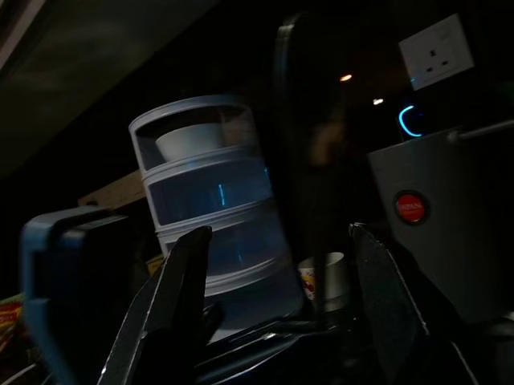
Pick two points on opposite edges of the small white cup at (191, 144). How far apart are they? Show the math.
Actual size ≈ 5.3 cm
Edge pixels: (187, 127), (194, 155)
Size in pixels = sqrt((194 - 187)^2 + (155 - 127)^2) = 29 px
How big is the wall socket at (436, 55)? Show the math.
Actual size ≈ 8.9 cm
Edge pixels: (426, 29), (446, 78)
Size in pixels = sqrt((446 - 426)^2 + (78 - 29)^2) = 53 px
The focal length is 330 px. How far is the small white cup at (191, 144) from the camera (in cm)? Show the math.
Distance = focal length * actual size / size in pixels = 330 * 5.3 / 29 = 60.3 cm
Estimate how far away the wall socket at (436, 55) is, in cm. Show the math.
Distance = focal length * actual size / size in pixels = 330 * 8.9 / 53 = 55.4 cm
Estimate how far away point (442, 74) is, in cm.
52.6
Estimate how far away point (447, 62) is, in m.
0.52
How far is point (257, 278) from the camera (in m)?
0.52
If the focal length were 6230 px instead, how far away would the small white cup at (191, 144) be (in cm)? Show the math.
Distance = focal length * actual size / size in pixels = 6230 * 5.3 / 29 = 1138.6 cm
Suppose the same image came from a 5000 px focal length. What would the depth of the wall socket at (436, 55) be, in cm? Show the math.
Distance = focal length * actual size / size in pixels = 5000 * 8.9 / 53 = 839.6 cm
